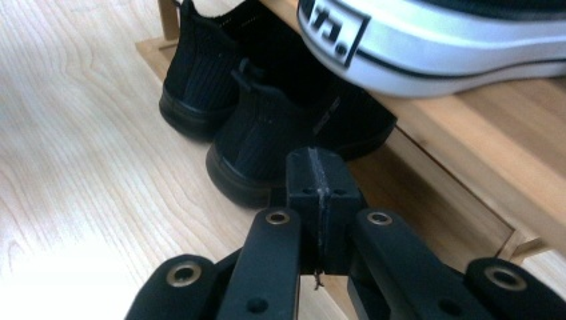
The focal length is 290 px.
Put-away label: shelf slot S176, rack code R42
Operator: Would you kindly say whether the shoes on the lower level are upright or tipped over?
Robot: Upright
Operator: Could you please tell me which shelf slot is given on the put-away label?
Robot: The shelf slot given on the label is S176.
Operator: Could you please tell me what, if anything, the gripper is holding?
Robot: Nothing that can be seen
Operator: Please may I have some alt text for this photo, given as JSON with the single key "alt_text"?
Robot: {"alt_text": "A black robotic gripper in front of a wooden shoe rack, with dark shoes below and a white-soled shoe above."}
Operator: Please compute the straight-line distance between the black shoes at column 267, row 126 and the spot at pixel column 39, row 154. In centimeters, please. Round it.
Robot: roughly 22cm
